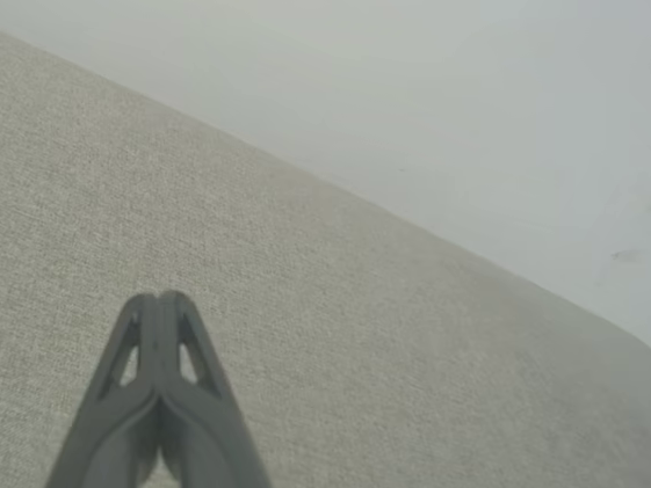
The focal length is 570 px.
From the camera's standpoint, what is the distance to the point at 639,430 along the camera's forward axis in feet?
1.56

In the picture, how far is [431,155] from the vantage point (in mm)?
740

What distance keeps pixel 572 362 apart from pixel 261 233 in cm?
28.6

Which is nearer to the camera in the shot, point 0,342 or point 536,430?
point 0,342

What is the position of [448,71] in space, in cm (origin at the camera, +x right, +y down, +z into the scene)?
(13.0, -19.1, 68.1)

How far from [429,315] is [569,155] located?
1.521 ft

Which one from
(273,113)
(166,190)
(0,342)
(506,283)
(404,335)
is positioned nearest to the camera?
(0,342)

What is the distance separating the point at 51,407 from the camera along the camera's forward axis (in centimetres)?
18.2

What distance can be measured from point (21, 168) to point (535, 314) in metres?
0.42

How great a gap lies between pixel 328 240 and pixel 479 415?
0.459ft

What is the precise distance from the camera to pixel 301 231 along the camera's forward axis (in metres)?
0.38

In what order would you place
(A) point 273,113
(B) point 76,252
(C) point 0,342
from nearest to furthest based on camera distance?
1. (C) point 0,342
2. (B) point 76,252
3. (A) point 273,113

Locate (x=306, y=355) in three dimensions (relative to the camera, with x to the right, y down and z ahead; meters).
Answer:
(-0.010, 0.056, 0.289)

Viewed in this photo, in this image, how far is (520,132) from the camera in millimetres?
745

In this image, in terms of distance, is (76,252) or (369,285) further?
(369,285)

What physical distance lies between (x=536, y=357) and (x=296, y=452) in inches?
10.53

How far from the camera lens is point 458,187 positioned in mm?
776

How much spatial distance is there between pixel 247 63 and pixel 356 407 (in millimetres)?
449

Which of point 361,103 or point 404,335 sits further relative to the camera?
point 361,103

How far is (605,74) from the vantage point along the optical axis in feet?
2.37

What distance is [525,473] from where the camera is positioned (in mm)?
332

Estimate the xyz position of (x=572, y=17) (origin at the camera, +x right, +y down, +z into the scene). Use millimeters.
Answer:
(252, -237, 674)

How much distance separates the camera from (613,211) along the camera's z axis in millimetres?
843
